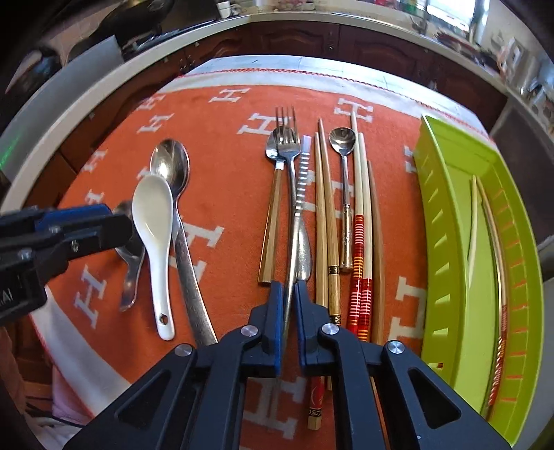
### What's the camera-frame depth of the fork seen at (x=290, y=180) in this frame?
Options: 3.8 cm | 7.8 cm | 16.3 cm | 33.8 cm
16.3 cm

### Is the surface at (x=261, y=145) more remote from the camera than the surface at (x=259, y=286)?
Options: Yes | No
Yes

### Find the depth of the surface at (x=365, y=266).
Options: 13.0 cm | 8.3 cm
13.0 cm

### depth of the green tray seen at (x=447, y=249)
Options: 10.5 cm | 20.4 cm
10.5 cm

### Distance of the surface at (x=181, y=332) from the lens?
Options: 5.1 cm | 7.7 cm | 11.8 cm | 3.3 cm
11.8 cm

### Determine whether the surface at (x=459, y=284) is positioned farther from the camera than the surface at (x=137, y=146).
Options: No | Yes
No

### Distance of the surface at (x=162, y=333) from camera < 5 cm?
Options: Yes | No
No

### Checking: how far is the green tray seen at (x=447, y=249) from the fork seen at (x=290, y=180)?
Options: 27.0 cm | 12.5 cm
12.5 cm

